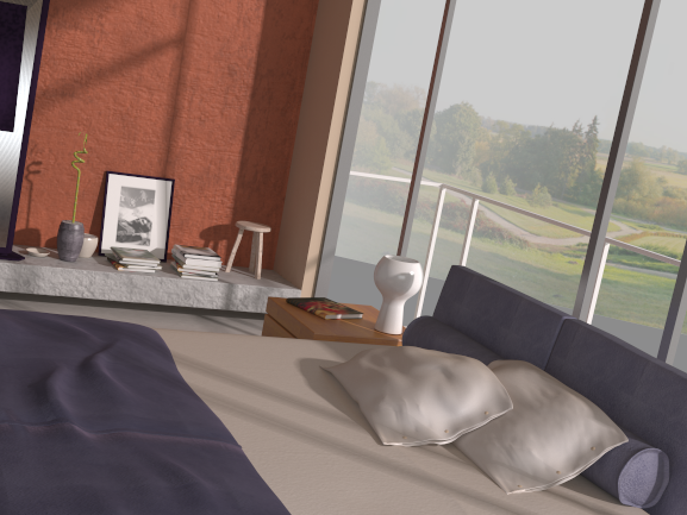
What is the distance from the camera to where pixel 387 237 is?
79.4ft

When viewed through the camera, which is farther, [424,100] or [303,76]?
[424,100]

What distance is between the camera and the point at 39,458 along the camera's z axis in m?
2.59

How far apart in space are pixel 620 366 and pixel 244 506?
149cm

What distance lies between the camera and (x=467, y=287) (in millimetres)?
4410

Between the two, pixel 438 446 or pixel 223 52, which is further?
pixel 223 52

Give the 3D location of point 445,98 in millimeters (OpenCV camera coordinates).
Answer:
(2230, -3494, 23496)

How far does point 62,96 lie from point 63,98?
0.01 metres

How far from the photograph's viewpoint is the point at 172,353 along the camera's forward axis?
383 cm

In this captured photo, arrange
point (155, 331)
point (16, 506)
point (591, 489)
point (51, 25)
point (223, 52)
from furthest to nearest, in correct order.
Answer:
point (223, 52) > point (51, 25) > point (155, 331) > point (591, 489) > point (16, 506)

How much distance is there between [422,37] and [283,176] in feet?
55.4

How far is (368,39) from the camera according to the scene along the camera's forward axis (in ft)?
21.9

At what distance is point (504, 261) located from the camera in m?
23.5

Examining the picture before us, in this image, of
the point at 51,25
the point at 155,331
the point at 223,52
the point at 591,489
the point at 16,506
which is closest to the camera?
the point at 16,506

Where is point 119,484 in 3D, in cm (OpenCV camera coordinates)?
(-54, 55, 253)

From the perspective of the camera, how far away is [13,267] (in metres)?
6.14

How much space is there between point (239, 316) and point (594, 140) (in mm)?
17038

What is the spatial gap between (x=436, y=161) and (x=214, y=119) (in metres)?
17.0

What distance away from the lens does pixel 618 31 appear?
73.4 feet

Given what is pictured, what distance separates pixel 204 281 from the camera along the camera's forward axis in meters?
6.62

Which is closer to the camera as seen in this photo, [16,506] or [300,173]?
[16,506]

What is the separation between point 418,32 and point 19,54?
18.2 meters

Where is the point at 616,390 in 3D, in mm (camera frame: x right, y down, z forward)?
(879, 432, 3482)
